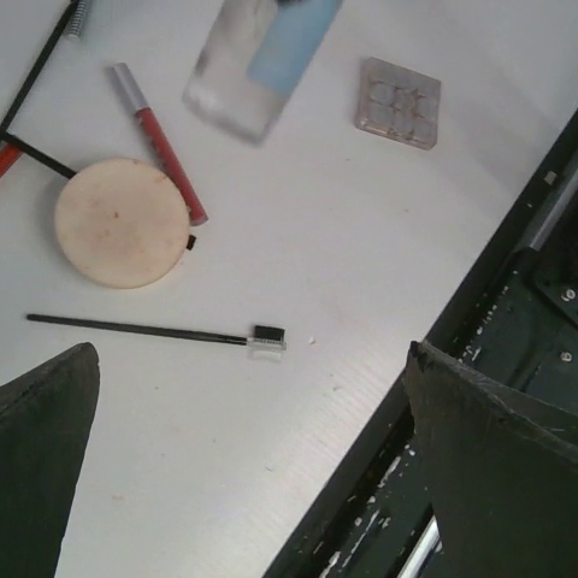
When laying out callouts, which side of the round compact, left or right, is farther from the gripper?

left

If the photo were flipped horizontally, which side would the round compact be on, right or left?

right

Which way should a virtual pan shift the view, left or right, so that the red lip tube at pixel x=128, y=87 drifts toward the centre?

left

